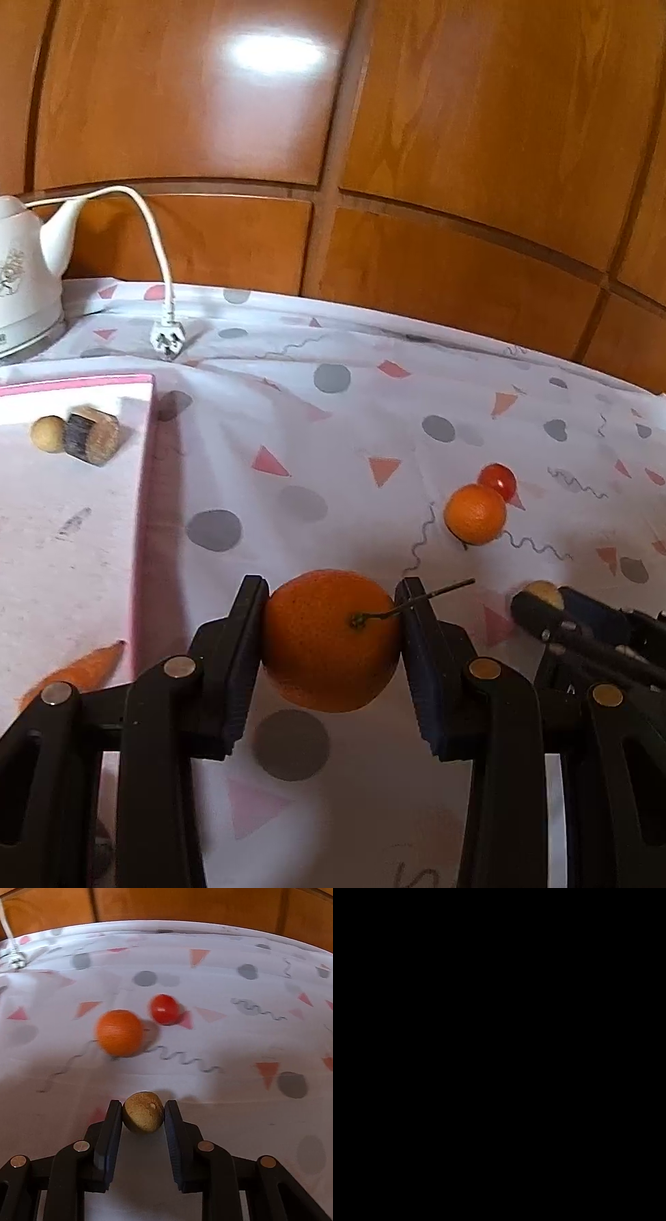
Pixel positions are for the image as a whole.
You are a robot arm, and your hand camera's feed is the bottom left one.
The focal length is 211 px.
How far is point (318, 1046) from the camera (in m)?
0.163
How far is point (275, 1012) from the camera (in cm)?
20.1
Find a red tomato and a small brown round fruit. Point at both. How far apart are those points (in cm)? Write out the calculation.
Red tomato: pixel (164, 1009), depth ≈ 18.5 cm
Small brown round fruit: pixel (143, 1116), depth ≈ 10.9 cm
Offset across the image ≈ 7.4 cm
Depth offset = 18.5 − 10.9 = 7.6 cm
Straight-line distance = √(offset across the image² + depth offset²) = √(7.4² + 7.6²) = 10.6 cm
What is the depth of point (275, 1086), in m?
0.141
